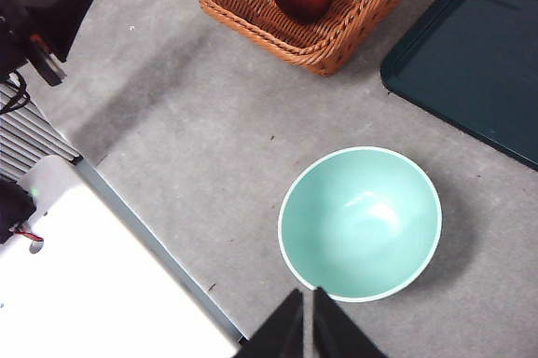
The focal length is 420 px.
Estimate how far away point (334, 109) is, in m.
0.418
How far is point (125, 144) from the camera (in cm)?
48.9
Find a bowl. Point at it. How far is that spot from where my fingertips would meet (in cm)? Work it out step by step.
Where the fingertips would meet: at (309, 302), depth ≈ 12.3 cm
Bowl: at (359, 223), depth ≈ 36.0 cm
Ahead = object depth − fingertip depth = 36.0 − 12.3 = 23.7 cm
Right of the fingertips ≈ 4.5 cm
Down from the fingertips ≈ -1.1 cm
Distance = √(ahead² + right² + down²) = √(23.7² + 4.5² + (-1.1)²) = 24.1 cm
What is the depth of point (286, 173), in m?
0.406
